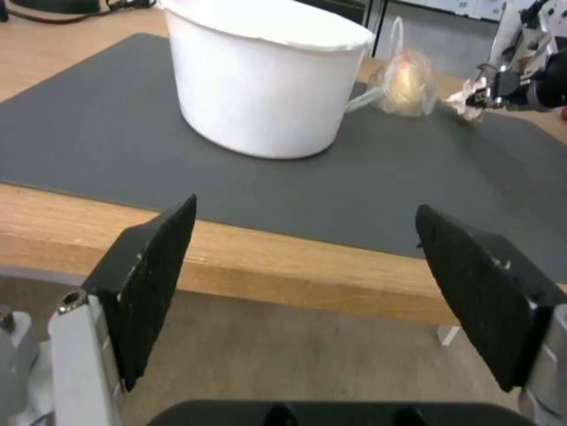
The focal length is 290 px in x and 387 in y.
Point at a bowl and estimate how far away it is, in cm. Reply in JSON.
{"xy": [266, 76], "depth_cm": 24.3}
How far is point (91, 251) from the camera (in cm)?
19.0
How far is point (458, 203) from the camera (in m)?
0.31
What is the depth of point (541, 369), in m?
0.07
